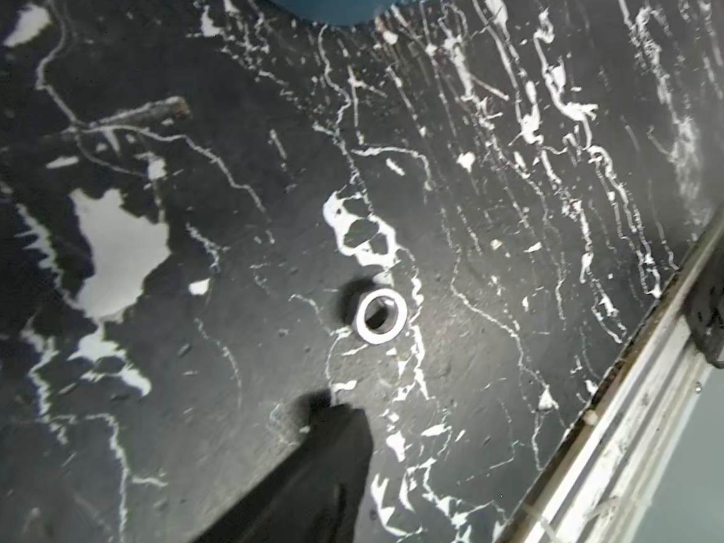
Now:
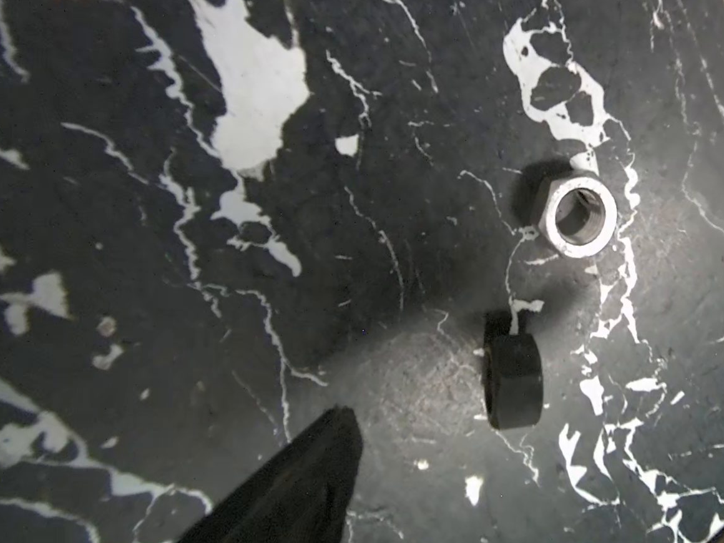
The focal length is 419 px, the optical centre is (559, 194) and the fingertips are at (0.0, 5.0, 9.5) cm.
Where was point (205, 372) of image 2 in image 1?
[41, 498]
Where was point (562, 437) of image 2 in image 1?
[374, 486]
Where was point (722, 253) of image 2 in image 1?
[482, 327]
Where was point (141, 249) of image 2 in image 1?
out of view
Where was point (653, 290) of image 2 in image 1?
[437, 359]
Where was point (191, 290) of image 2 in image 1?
[39, 424]
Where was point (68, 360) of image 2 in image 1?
out of view
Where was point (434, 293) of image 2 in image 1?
[268, 389]
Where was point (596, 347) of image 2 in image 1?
[397, 409]
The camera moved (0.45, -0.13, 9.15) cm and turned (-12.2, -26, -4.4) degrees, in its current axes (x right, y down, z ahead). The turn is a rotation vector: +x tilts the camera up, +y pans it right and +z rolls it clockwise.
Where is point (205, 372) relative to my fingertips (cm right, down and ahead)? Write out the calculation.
In image 1: (41, 498)
Lens distortion: small
With the camera's turn undone = (41, 498) rotated by (12.2, 26, 4.4) degrees = (376, 293)
Parallax in x = 376 - 205 = 171 px
Pixels from centre = 376 - 559 = -183 px
Depth = (focal length * move right - pixels from centre * move ahead) / parallax = (419 * 0.45 - (-183) * 9.15) / 171 = (188.55 - (-1674.45)) / 171 = 1863 / 171 = 10.9 cm
Right of the camera ≈ -9.2 cm
Down from the camera ≈ 4.4 cm
Offset = (right, down, depth) - fingertips = (-9.2, 4.4, 10.9) - (0.0, 5.0, 9.5) = (-9.2, -0.6, 1.4) cm
Between the fingers? no
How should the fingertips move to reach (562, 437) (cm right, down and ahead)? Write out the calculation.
In image 1: (374, 486)
Lens distortion: small
With the camera's turn undone = (374, 486) rotated by (12.2, 26, 4.4) degrees = (569, 345)
Parallax in y = 345 - 437 = -92 px
Pixels from centre = 345 - 194 = 151 px
Depth = (focal length * move down - pixels from centre * move ahead) / parallax = (419 * (-0.13) - 151 * 9.15) / (-92) = (-54.47 - 1381.65) / (-92) = -1436.12 / (-92) = 15.6 cm
Right of the camera ≈ 0.1 cm
Down from the camera ≈ 8.5 cm
Offset = (right, down, depth) - fingertips = (0.1, 8.5, 15.6) - (0.0, 5.0, 9.5) = (0.1, 3.5, 6.1) cm
Between the fingers? no
